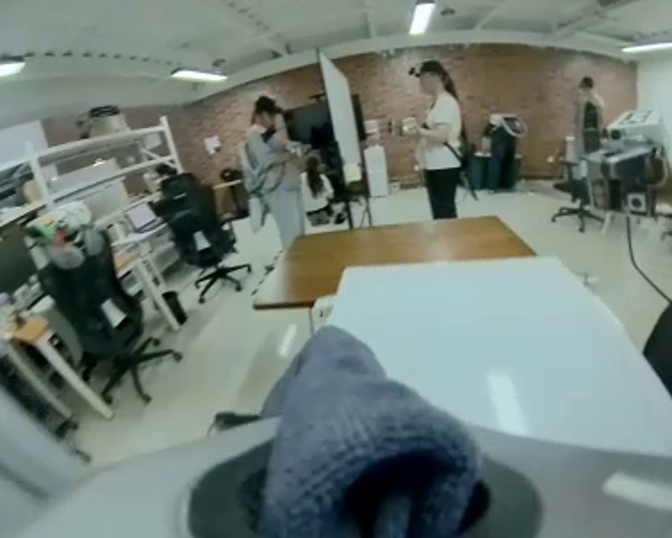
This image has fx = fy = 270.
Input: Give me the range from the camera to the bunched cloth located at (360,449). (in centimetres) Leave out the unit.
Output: 6
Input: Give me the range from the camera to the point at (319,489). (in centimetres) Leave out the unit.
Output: 6
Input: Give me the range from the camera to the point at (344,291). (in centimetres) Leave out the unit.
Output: 33
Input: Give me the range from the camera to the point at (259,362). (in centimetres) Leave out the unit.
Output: 162
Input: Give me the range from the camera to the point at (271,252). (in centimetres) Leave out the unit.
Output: 317
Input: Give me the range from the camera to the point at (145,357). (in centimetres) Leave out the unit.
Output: 163
